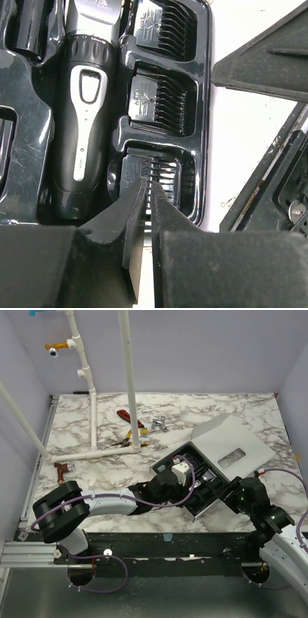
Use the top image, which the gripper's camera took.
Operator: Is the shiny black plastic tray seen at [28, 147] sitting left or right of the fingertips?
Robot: I'm going with left.
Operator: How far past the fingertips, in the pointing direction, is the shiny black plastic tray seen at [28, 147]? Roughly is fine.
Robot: 2 cm forward.
